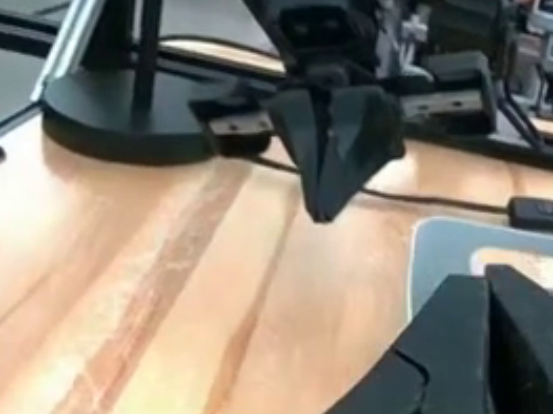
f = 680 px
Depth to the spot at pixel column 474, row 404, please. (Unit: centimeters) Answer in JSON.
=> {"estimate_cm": 6.3}
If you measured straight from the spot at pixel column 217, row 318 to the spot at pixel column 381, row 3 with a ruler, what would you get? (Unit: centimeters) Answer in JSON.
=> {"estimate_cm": 21.0}
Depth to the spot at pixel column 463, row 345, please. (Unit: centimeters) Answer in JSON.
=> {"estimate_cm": 7.4}
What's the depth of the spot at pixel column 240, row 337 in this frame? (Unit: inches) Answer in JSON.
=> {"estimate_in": 15.1}
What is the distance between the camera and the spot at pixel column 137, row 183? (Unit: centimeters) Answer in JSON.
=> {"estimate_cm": 52.6}
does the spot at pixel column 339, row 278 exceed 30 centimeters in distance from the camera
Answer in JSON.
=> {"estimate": true}
